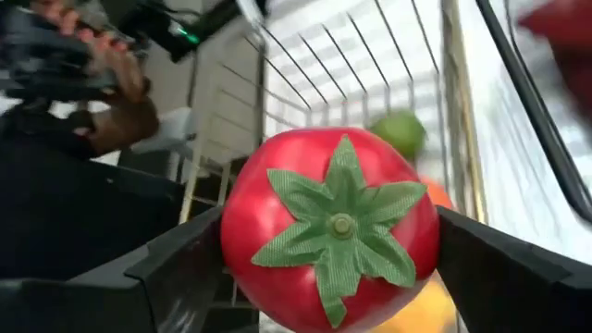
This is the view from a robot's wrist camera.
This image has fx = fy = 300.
Let me know the depth of the red tomato at (x=282, y=290). No need to be exact.

3 in.

Does the red tomato at (x=282, y=290) sit on the left-hand side of the gripper in this picture? (Y/N)

Y.

